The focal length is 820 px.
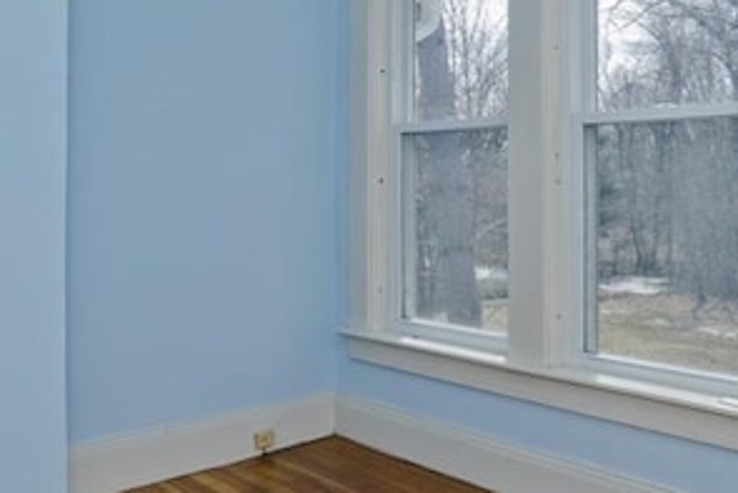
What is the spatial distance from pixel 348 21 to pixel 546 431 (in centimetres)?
188

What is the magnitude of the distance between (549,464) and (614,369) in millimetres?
401

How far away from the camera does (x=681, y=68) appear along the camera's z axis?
2.39m

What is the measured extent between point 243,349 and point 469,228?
1.02 m

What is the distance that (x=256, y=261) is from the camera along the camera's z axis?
11.2 feet

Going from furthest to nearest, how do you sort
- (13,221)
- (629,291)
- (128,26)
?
1. (128,26)
2. (629,291)
3. (13,221)

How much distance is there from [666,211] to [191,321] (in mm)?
1825

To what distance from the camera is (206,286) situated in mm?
3297

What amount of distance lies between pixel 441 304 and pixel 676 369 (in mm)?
1110

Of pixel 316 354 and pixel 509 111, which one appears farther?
pixel 316 354

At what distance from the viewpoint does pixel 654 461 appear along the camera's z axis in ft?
7.82

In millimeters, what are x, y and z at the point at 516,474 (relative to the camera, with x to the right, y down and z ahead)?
(520, 791, 2813)

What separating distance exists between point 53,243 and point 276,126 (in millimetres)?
1408

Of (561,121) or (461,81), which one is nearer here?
(561,121)

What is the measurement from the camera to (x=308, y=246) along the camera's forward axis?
140 inches

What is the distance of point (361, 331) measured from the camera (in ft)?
11.4

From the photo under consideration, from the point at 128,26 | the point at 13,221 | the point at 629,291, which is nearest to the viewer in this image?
the point at 13,221

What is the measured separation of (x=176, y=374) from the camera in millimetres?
3239

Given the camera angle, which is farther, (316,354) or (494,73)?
(316,354)

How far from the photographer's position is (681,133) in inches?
94.3

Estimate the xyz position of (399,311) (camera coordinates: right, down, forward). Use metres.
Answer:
(0.14, 0.27, 3.45)

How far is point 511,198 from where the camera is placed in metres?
2.82

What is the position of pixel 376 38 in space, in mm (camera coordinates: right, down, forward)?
(44, -857, 3394)
